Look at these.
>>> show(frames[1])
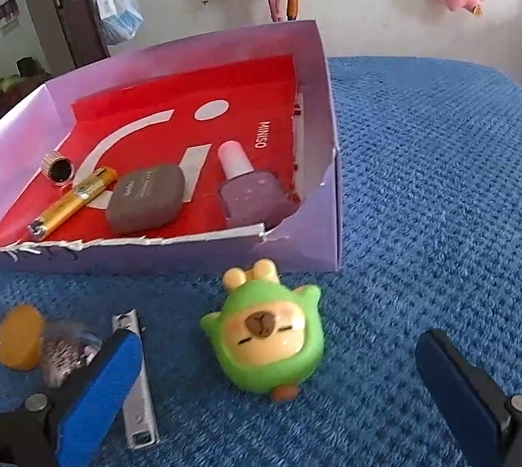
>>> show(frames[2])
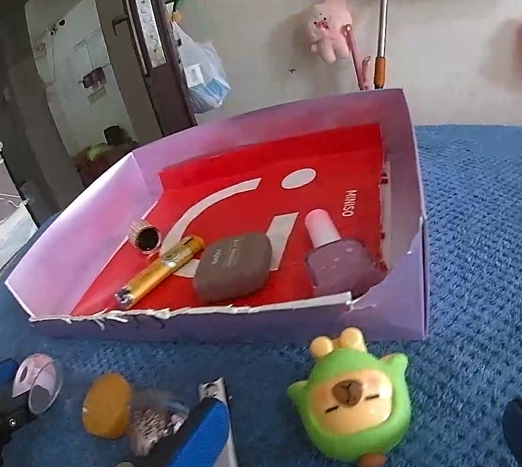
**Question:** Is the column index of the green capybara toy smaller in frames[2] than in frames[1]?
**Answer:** no

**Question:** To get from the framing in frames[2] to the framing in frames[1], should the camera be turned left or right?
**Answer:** right

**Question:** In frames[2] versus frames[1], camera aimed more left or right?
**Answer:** left

